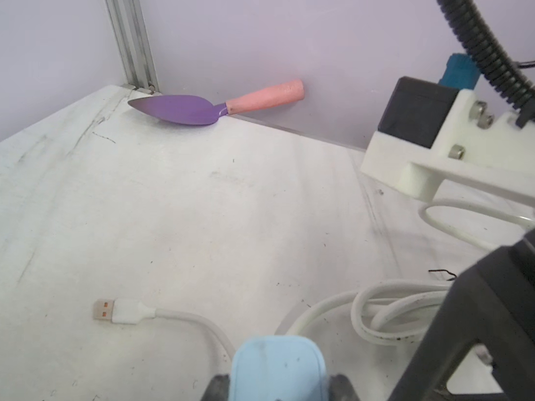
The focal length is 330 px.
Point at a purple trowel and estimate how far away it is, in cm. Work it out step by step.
Location: (174, 109)
Edge pixels: (146, 114), (303, 96)
Apparent span = √((303 − 146)² + (114 − 96)²) = 158 px
True span ≈ 20.2 cm
Depth = focal length × true span ÷ apparent span = 330 × 20.2 ÷ 158 = 42.2 cm
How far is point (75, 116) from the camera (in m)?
0.412
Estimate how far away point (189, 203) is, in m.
0.312
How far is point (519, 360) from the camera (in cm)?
9.5
